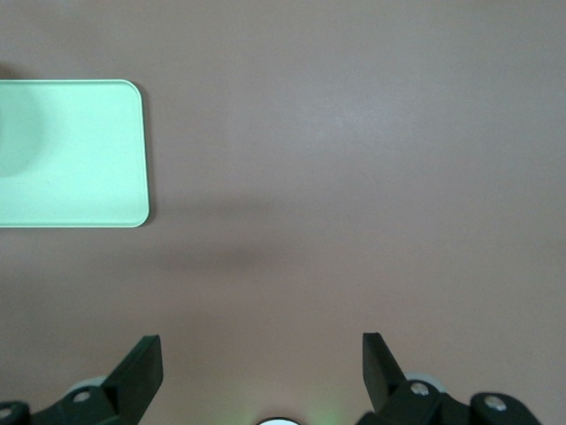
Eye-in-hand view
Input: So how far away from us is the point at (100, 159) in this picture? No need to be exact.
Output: 628 millimeters
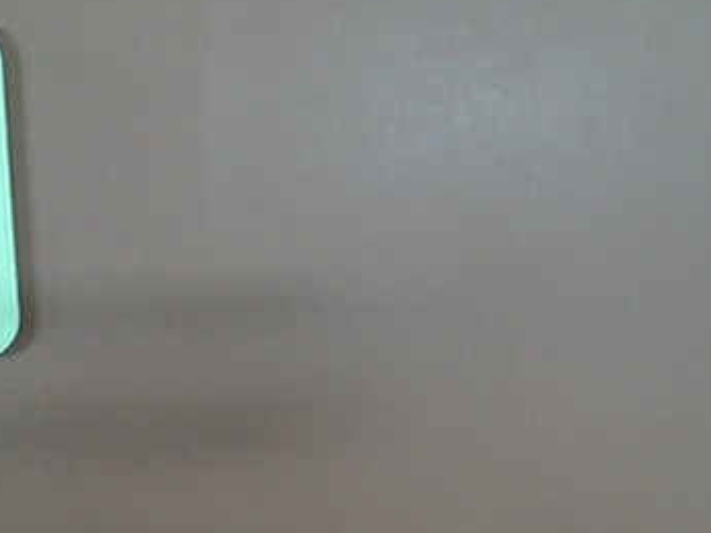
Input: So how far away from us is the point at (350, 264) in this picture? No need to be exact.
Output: 634 millimeters
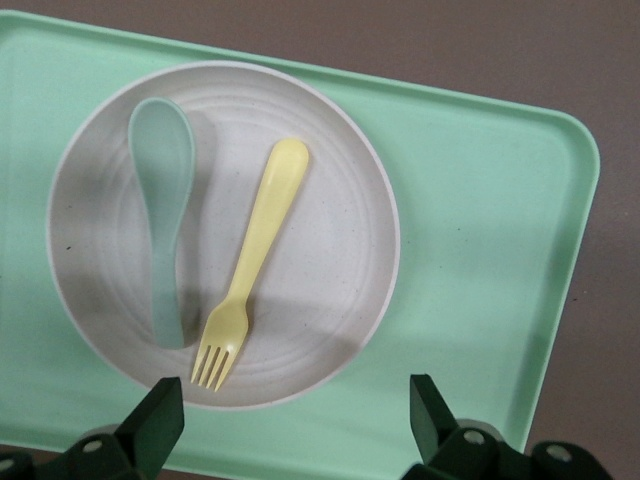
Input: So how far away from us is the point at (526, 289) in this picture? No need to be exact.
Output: 247 millimeters
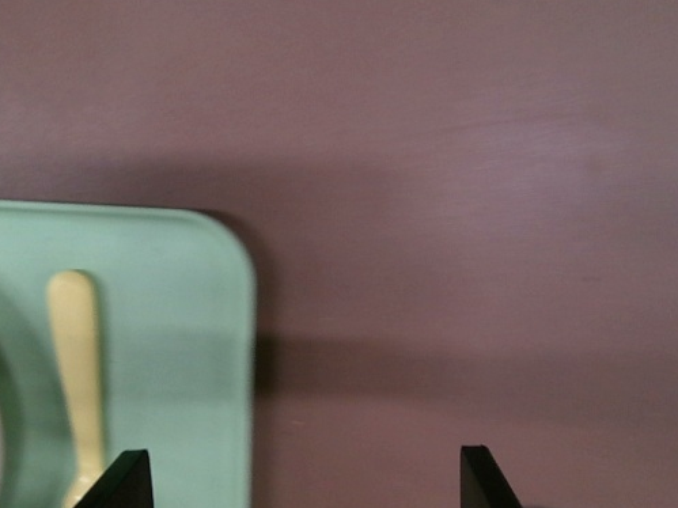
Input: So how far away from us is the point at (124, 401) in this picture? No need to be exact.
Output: 259 millimeters
